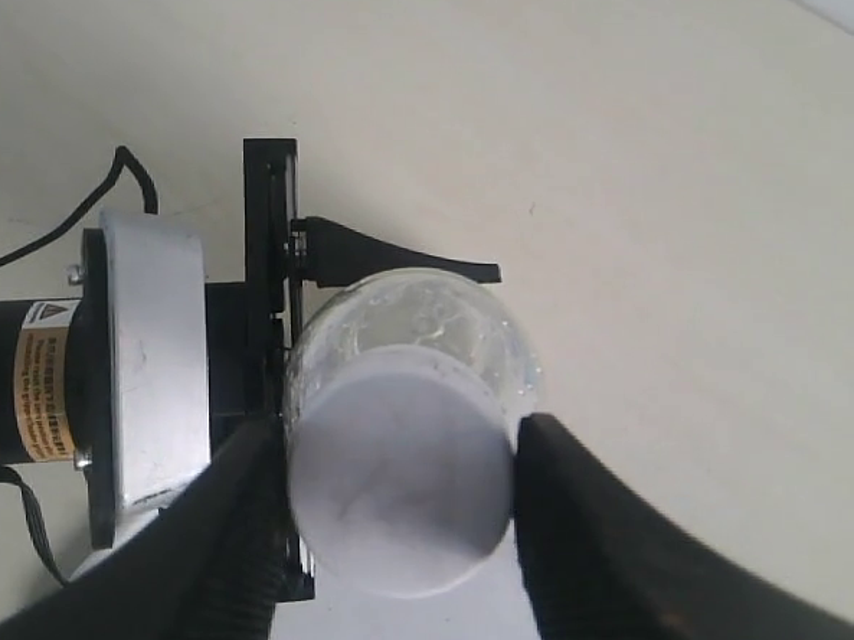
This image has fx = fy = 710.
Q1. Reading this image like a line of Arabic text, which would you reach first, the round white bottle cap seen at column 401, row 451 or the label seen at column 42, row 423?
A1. the round white bottle cap

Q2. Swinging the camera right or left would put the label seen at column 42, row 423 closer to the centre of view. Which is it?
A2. left

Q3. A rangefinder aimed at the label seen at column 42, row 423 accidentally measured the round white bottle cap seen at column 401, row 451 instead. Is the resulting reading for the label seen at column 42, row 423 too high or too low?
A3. too low

